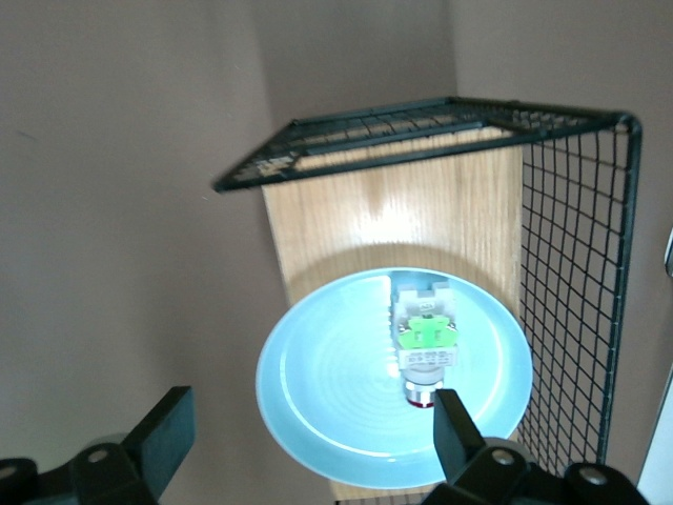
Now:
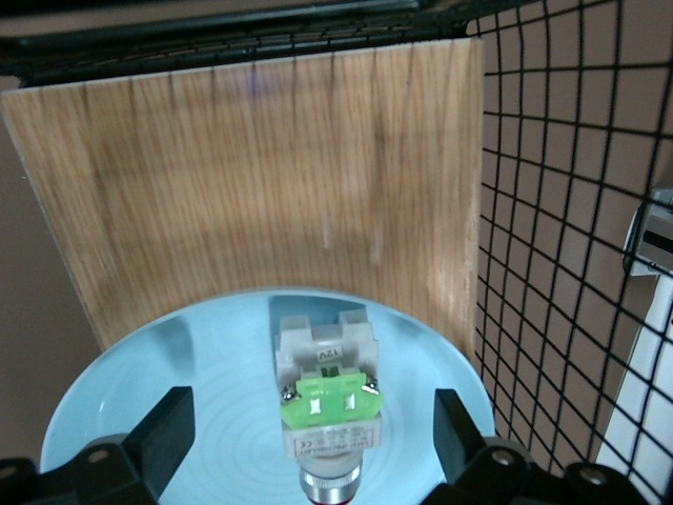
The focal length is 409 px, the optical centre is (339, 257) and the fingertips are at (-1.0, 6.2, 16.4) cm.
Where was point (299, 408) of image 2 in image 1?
[409, 336]
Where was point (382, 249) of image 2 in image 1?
[458, 246]
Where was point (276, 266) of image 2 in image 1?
[394, 256]
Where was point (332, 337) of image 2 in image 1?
[429, 296]
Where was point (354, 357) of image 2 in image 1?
[442, 309]
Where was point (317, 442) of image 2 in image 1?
[418, 359]
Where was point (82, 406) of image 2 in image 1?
[278, 341]
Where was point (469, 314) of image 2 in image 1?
[515, 289]
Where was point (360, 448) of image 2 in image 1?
[443, 366]
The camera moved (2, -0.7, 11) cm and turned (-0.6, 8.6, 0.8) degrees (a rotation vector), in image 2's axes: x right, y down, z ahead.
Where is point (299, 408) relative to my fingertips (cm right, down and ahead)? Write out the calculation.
Match in image 1: (409, 336)
Lens distortion: small
Without the rotation = (409, 336) rotated by (0.6, -8.6, -0.8) degrees = (348, 330)
Disparity in y = 330 − 408 = -78 px
Pixels from centre = 330 − 257 = 73 px
Depth = (focal length × move down − pixels from centre × move ahead) ÷ disparity = (409 × (-0.7) − 73 × 11) ÷ (-78) = (-286.3 − 803) ÷ (-78) = -1089.3 ÷ (-78) = 14.0 cm
Right of the camera = (x − centre x) × depth ÷ focal length = (299 − 339) × 14.0 ÷ 409 = -1.4 cm
Down from the camera = (y − centre y) × depth ÷ focal length = (408 − 257) × 14.0 ÷ 409 = 5.2 cm
Offset = (right, down, depth) − fingertips = (-1.4, 5.2, 14.0) − (-1.0, 6.2, 16.4) = (-0.4, -1.0, -2.4) cm
Between the fingers? maybe
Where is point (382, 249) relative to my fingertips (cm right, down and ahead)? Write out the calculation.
Match in image 1: (458, 246)
Lens distortion: small, but the shift is too small to rely on once the turn is undone
Depth ≈ 15.8 cm
Right of the camera = (x − centre x) × depth ÷ focal length = (382 − 339) × 15.8 ÷ 409 = 1.7 cm
Down from the camera = (y − centre y) × depth ÷ focal length = (249 − 257) × 15.8 ÷ 409 = -0.3 cm
Offset = (right, down, depth) − fingertips = (1.7, -0.3, 15.8) − (-1.0, 6.2, 16.4) = (2.7, -6.5, -0.6) cm
Between the fingers? no
